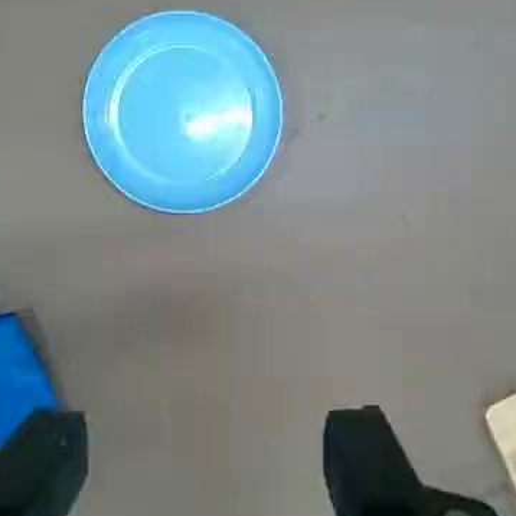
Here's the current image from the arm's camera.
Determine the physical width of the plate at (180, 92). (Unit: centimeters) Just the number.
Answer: 19.6
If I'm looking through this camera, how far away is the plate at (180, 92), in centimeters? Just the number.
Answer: 56.5
